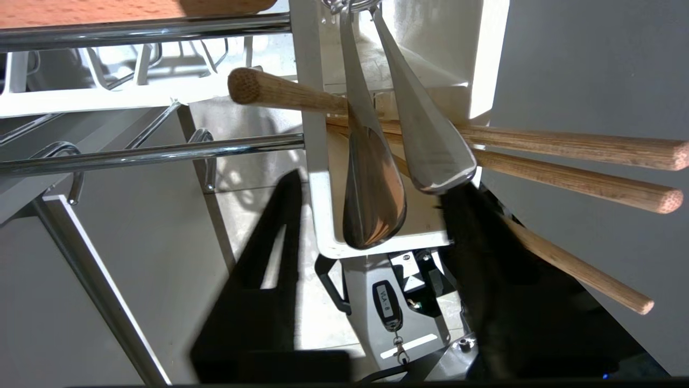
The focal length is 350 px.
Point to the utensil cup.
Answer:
(317, 162)

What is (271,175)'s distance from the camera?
0.84m

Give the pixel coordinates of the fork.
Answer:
(371,178)

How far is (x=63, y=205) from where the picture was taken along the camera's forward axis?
0.34m

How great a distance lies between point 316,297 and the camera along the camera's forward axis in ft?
3.71
